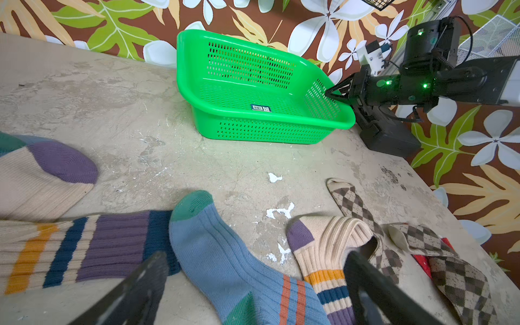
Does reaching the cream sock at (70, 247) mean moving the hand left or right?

Left, no doubt.

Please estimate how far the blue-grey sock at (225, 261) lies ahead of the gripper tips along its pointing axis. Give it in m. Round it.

That'd be 0.08 m.

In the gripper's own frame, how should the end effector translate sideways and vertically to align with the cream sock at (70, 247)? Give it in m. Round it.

The alignment correction needed for the cream sock at (70, 247) in the tool frame is 0.19 m left and 0.07 m down.

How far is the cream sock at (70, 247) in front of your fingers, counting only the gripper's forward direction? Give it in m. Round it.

Around 0.07 m forward.

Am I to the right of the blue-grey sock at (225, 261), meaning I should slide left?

yes

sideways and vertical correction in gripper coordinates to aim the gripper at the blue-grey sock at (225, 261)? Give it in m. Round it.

It's 0.04 m left and 0.12 m down in the gripper's frame.

